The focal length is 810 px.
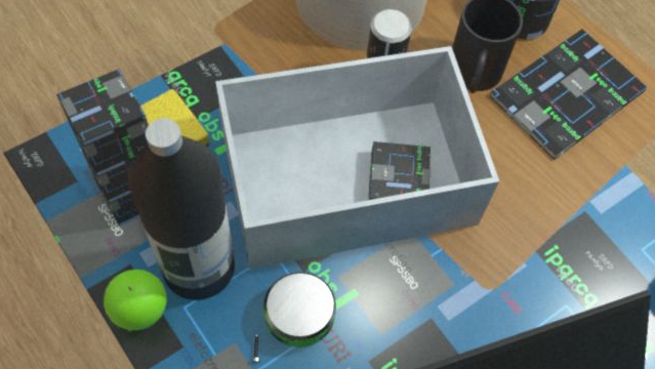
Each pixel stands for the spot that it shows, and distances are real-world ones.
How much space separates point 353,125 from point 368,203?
0.700 ft

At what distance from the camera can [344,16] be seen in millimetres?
1108

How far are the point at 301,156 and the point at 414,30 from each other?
27.4 centimetres

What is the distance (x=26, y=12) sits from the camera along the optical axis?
92.99 inches

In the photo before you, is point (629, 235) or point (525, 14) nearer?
point (629, 235)

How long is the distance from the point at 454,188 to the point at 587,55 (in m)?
0.39

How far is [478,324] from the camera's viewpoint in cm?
98.0

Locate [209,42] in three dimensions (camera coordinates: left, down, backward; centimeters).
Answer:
(33.6, -40.5, -234.1)

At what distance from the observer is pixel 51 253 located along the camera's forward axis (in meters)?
2.02

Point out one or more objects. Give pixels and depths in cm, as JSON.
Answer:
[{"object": "bottle", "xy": [182, 211], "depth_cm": 77.7}, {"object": "box", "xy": [398, 169], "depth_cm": 104.4}, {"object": "can", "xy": [299, 309], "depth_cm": 94.5}]

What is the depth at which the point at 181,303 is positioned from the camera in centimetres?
97.9

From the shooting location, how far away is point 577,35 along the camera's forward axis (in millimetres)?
1186

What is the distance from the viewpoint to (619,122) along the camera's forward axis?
1.13 metres

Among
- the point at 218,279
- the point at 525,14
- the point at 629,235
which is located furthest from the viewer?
the point at 525,14

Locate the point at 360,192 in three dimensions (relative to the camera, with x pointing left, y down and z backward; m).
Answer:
(-0.043, 0.010, -1.057)

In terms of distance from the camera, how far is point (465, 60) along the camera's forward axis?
110.0 centimetres

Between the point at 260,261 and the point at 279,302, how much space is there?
6.6 cm

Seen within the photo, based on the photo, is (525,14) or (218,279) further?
(525,14)
